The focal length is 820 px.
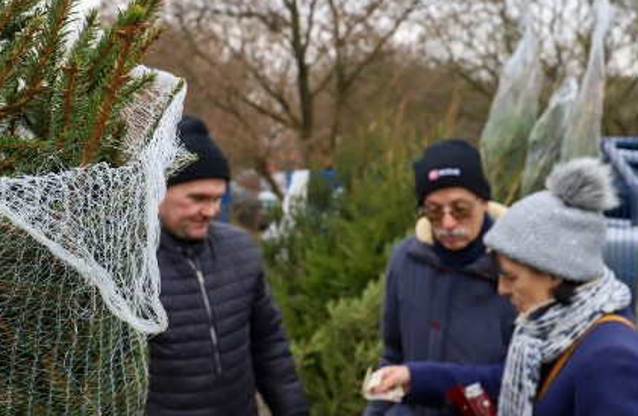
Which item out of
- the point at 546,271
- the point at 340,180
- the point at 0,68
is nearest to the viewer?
the point at 0,68

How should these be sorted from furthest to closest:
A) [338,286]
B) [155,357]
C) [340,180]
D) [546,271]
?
[340,180] → [338,286] → [155,357] → [546,271]

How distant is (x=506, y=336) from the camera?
2743 mm

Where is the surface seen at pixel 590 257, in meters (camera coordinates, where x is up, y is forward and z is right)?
(-0.13, 2.14, 0.69)

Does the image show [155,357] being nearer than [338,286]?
Yes

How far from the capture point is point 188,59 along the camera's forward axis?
14.1 metres

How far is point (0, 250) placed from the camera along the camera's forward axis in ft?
3.01

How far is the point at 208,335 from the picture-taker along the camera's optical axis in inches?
101

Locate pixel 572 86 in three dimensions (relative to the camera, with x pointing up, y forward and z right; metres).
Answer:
(0.89, 6.13, 1.84)

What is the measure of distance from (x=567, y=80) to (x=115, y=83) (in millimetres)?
5832

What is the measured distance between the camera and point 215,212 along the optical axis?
2604 mm

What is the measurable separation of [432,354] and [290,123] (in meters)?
12.5

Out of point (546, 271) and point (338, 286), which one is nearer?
point (546, 271)

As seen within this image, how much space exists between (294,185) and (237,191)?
40.5ft

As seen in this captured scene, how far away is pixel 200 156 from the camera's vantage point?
104 inches

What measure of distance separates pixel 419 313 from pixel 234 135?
12.3 meters

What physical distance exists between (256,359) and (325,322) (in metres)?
2.38

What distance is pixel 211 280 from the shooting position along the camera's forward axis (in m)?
2.62

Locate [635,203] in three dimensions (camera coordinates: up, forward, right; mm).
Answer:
(32, 5797, 2167)

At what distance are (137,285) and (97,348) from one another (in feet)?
0.35

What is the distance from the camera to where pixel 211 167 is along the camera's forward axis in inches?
103

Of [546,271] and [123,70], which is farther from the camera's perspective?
[546,271]

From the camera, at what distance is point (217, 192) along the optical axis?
8.64 ft
